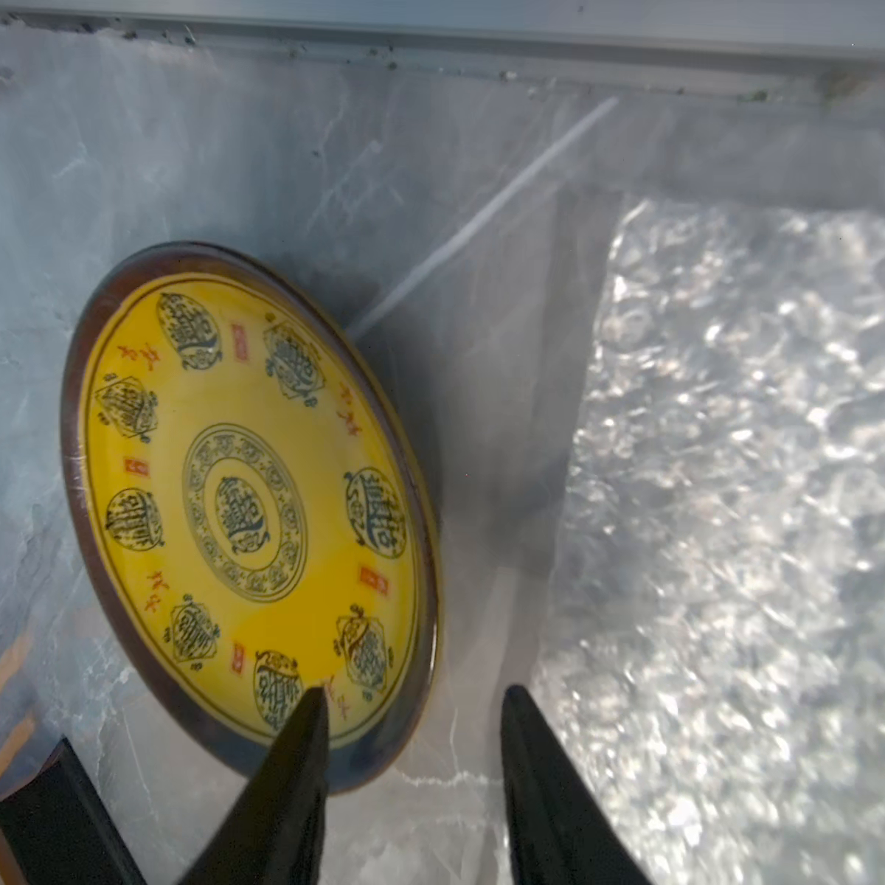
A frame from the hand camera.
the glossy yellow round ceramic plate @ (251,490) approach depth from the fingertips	64 millimetres
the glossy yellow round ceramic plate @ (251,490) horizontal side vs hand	left
